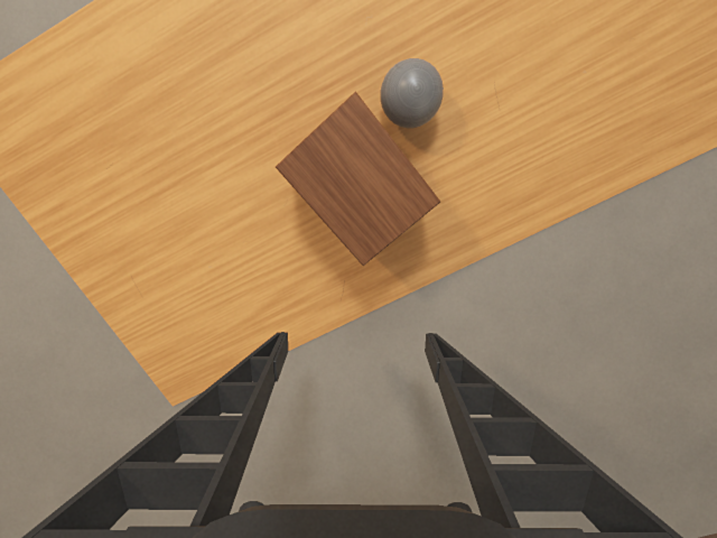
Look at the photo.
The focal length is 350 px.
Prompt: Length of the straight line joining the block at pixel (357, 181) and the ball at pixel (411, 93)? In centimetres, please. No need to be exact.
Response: That's roughly 5 centimetres.

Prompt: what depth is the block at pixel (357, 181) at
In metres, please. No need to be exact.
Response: Approximately 0.15 metres.

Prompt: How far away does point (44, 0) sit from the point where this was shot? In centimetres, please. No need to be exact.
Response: Maybe 17 centimetres.

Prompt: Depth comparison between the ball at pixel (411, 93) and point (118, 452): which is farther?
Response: Point (118, 452) is farther.

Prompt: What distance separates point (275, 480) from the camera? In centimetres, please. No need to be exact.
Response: 26 centimetres from the camera.

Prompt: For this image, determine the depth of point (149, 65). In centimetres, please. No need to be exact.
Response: About 18 centimetres.

